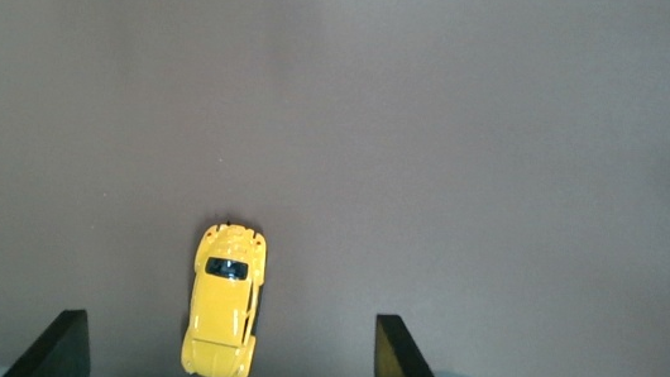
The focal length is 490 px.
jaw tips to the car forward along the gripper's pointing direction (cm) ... 13.5
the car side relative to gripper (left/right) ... left
